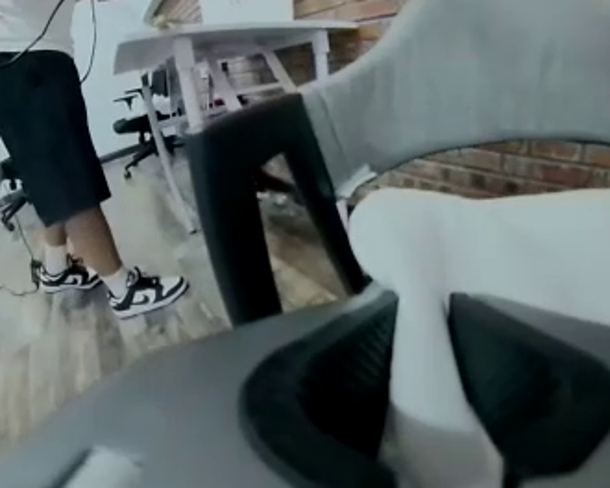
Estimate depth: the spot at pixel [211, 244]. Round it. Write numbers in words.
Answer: sixteen centimetres
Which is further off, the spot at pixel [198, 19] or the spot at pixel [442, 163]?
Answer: the spot at pixel [198, 19]
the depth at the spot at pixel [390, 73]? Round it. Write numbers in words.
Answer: twenty-six centimetres
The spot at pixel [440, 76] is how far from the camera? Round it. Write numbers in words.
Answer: twenty-seven centimetres
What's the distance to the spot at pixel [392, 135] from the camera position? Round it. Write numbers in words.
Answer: twenty-nine centimetres
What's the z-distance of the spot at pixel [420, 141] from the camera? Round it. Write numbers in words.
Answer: thirty-one centimetres
